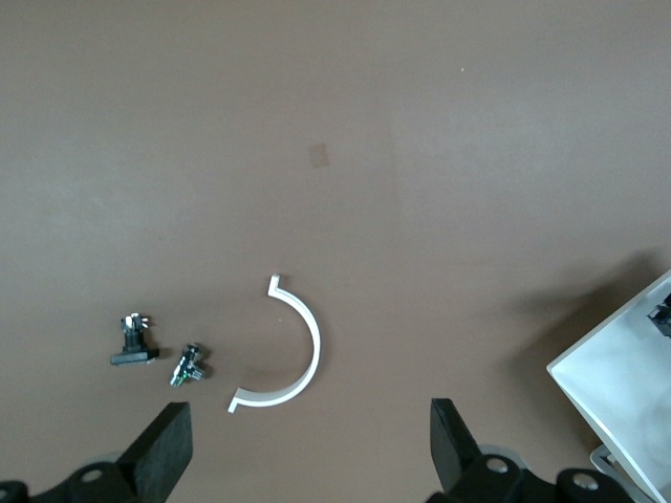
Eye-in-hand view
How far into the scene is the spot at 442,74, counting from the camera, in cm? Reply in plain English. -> In camera coordinates, the spot at 442,74 has a depth of 52.0 centimetres.
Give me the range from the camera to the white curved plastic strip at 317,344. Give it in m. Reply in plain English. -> In camera coordinates, the white curved plastic strip at 317,344 has a depth of 0.536 metres.
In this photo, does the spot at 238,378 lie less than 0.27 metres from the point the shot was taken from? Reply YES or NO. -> NO
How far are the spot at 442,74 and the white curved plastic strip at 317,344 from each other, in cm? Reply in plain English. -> Measured point to point, the spot at 442,74 and the white curved plastic strip at 317,344 are 38.6 centimetres apart.
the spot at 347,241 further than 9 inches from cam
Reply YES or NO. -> YES
